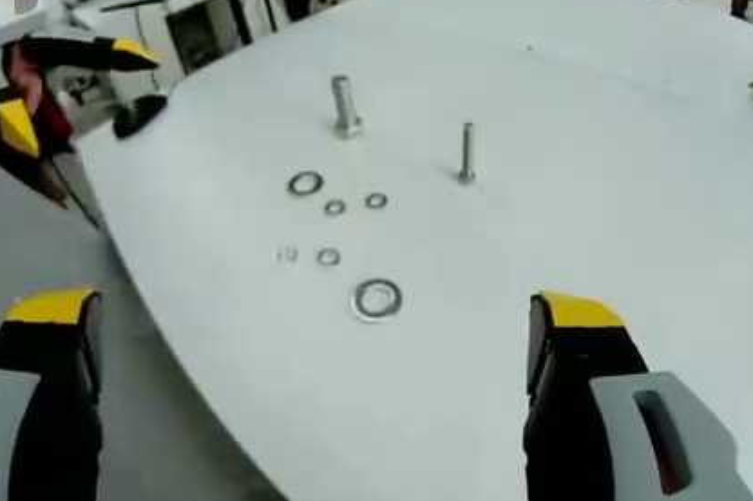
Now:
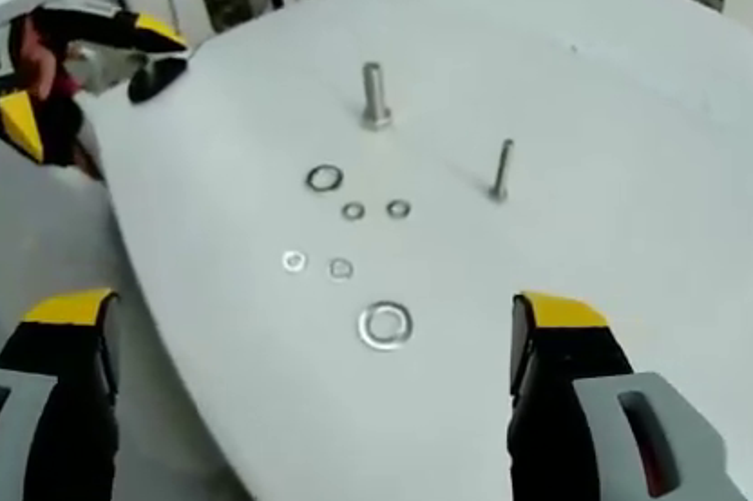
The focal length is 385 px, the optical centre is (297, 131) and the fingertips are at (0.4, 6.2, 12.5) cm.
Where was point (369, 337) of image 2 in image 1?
[360, 312]
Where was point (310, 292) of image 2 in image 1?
[301, 281]
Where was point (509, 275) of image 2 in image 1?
[488, 247]
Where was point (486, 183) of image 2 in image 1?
[454, 169]
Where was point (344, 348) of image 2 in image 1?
[337, 325]
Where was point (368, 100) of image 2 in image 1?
[339, 111]
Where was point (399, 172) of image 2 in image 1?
[373, 170]
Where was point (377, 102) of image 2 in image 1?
[347, 111]
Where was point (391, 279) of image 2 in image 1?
[377, 260]
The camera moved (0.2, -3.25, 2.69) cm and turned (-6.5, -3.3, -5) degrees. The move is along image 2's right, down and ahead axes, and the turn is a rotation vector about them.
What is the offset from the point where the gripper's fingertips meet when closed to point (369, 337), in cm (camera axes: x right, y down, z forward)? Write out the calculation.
Same point in image 1: (360, 312)
Lens distortion: too large to triangulate
Estimated depth: about 21.8 cm
Right of the camera: about 4.6 cm
Down from the camera: about 13.2 cm
From the fingertips = (right, down, depth) - fingertips = (4.6, 13.2, 21.8) - (0.4, 6.2, 12.5) = (4.2, 7.0, 9.3) cm
If I closed now, would that point be between the fingertips? no
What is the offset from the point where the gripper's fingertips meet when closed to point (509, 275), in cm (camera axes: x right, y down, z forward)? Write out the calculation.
Same point in image 1: (488, 247)
Lens distortion: too large to triangulate
Estimated depth: about 22.6 cm
Right of the camera: about 14.8 cm
Down from the camera: about 10.1 cm
From the fingertips = (right, down, depth) - fingertips = (14.8, 10.1, 22.6) - (0.4, 6.2, 12.5) = (14.4, 3.9, 10.1) cm
If I closed now, would that point be between the fingertips? no
